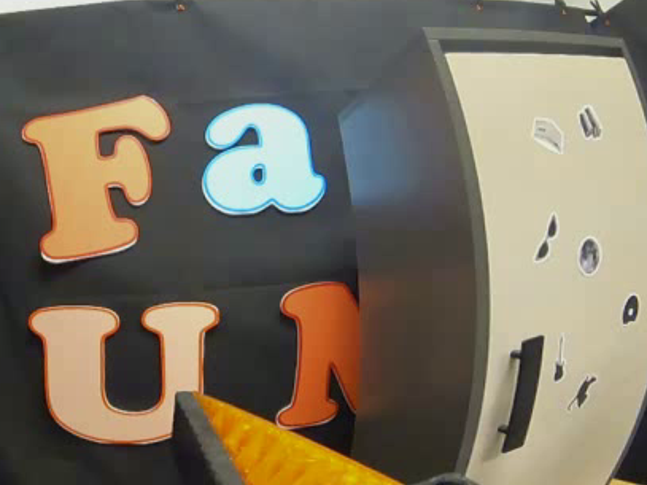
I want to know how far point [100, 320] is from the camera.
84.7 cm
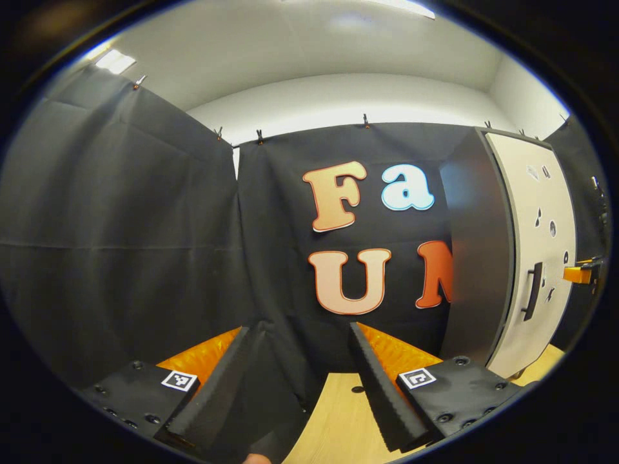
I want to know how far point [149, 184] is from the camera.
45.2 cm
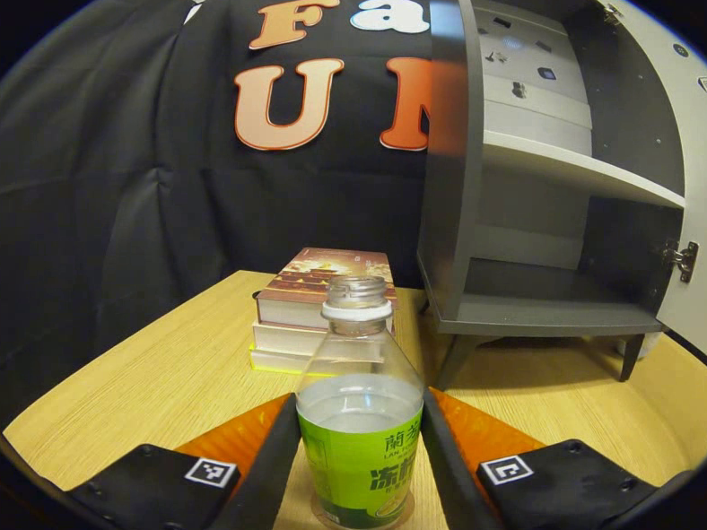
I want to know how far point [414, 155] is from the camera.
62.7 cm
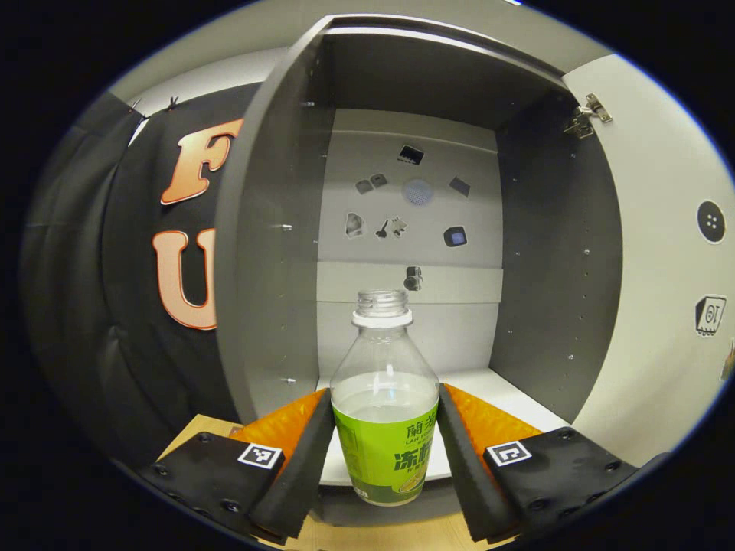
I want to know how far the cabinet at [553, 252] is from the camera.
29.3 cm
